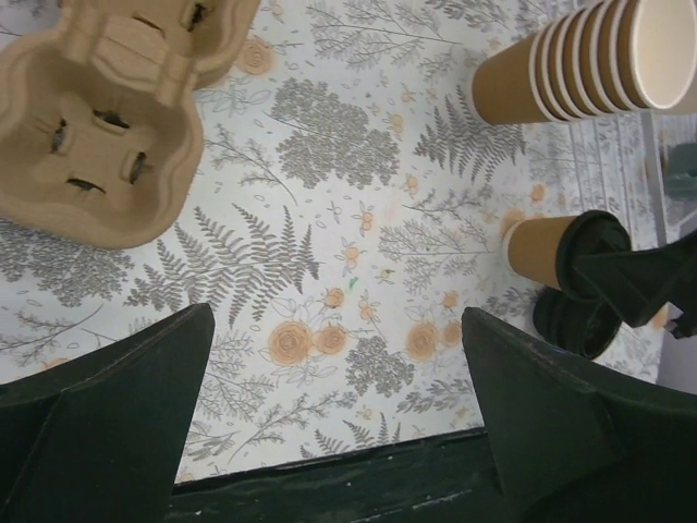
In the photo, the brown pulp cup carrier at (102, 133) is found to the left of the gripper.
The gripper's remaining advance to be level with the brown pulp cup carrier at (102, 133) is 15.1 centimetres.
